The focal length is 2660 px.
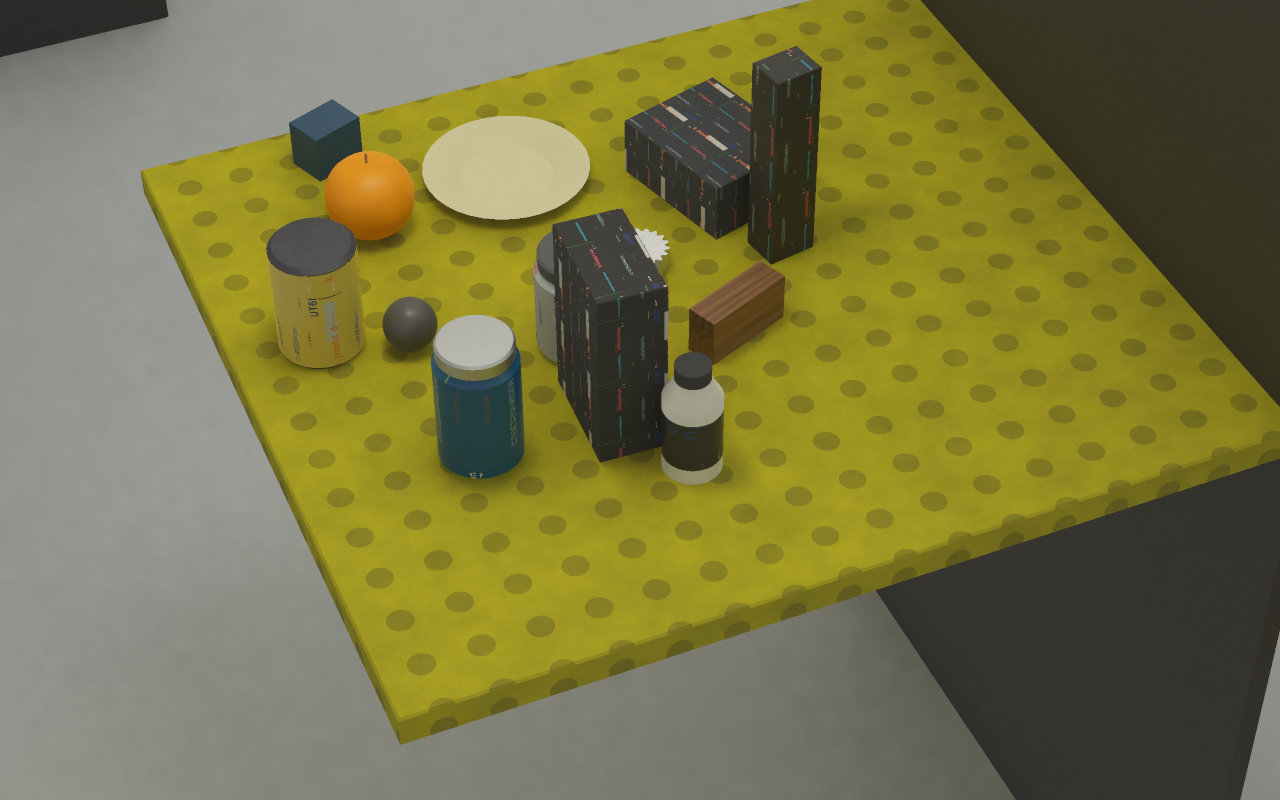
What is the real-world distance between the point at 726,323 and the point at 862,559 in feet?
0.85

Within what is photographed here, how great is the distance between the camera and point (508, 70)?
398.0 centimetres

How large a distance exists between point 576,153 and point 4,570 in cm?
116.0

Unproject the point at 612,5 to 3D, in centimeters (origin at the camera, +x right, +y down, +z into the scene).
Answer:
(-4.2, -60.7, 410.2)

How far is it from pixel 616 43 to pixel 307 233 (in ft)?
6.21

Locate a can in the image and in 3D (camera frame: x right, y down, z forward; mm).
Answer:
(316, 292), at (-264, -88, 2174)

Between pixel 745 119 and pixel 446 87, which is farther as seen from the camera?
pixel 446 87

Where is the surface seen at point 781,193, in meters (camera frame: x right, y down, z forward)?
(0.121, -0.177, 2.282)

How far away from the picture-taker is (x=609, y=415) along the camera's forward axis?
2.12m

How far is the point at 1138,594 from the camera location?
253.7 centimetres

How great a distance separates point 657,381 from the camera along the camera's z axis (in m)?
2.11

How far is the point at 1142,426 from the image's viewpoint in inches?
85.78

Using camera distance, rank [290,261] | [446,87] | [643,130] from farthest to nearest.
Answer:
[446,87], [643,130], [290,261]

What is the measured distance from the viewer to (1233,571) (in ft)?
7.70

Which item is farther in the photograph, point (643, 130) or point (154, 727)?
point (154, 727)

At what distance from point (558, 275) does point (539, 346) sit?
0.13 m

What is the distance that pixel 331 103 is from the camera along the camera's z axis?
2.43 m

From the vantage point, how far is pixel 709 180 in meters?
2.33

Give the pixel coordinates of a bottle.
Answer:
[692,421]
